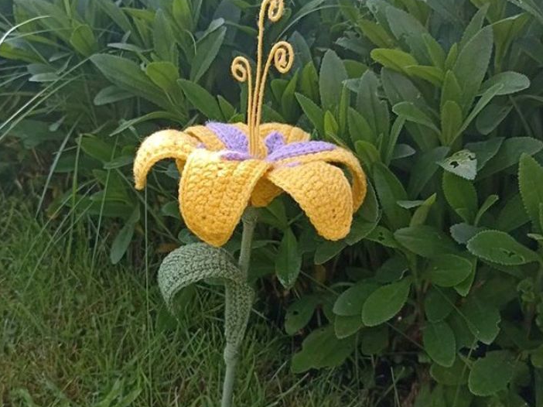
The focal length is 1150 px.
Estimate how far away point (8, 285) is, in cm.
129.7
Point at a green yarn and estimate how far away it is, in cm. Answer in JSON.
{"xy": [209, 269], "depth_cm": 87.9}
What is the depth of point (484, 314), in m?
0.998
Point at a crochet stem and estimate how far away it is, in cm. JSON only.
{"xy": [233, 349], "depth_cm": 97.3}
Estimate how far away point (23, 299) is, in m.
1.261
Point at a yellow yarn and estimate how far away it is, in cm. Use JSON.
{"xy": [256, 174], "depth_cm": 83.3}
